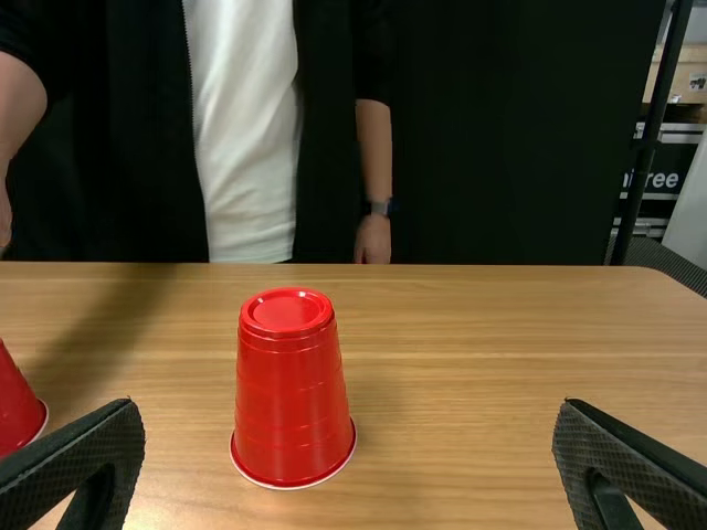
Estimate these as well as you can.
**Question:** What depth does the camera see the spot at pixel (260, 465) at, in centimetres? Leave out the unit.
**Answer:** 29.3

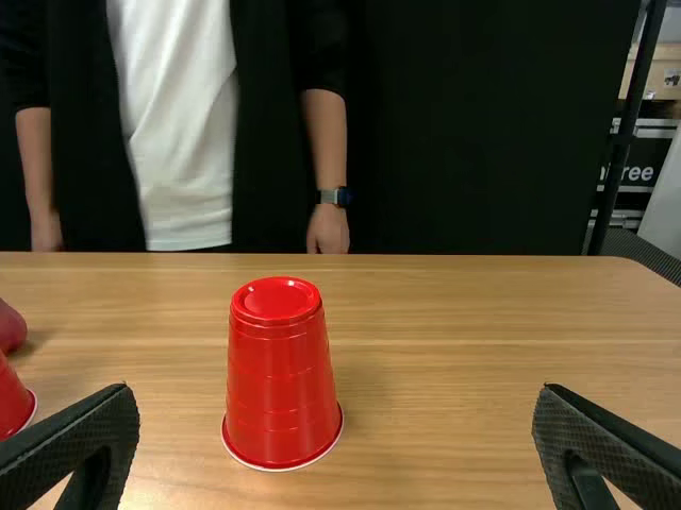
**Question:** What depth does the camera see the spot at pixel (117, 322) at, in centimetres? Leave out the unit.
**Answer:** 46.6

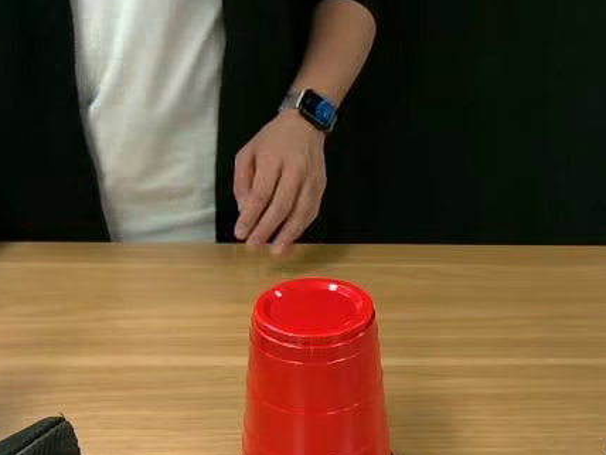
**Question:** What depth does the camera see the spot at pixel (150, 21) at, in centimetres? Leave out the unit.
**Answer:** 60.2

